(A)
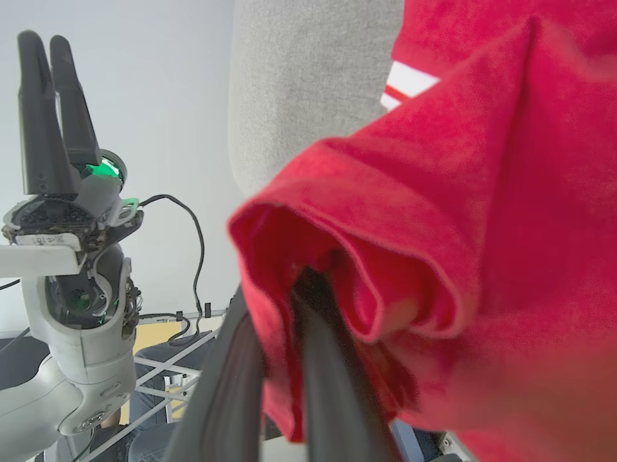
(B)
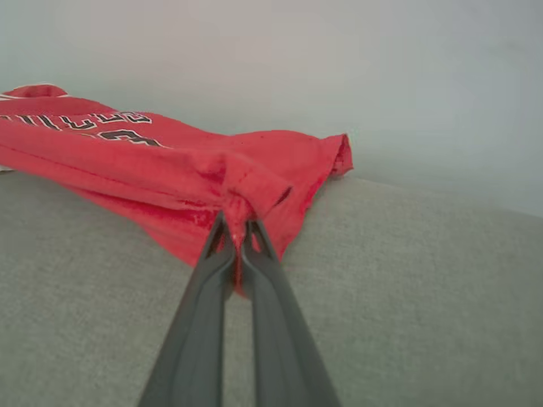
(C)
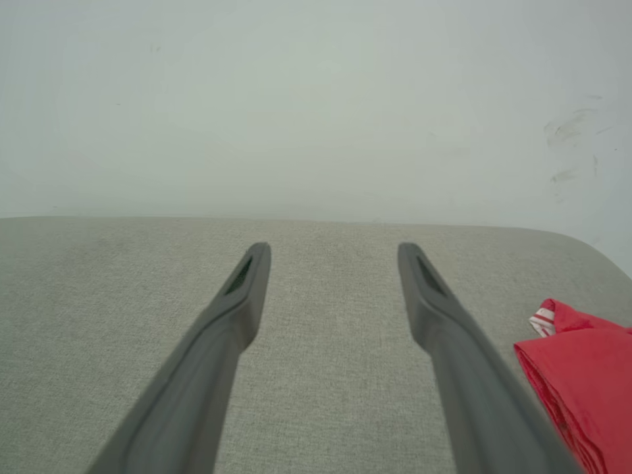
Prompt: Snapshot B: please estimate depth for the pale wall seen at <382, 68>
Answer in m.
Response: 0.330 meters

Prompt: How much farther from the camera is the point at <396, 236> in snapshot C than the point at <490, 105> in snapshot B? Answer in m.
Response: 0.121 meters

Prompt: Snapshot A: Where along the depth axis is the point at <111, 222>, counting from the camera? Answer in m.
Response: 0.182 meters

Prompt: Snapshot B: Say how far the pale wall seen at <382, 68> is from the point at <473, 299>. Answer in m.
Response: 0.253 meters

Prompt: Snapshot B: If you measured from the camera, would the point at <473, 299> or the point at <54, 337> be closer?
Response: The point at <54, 337>

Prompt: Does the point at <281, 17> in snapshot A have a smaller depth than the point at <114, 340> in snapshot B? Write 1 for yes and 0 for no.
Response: 0

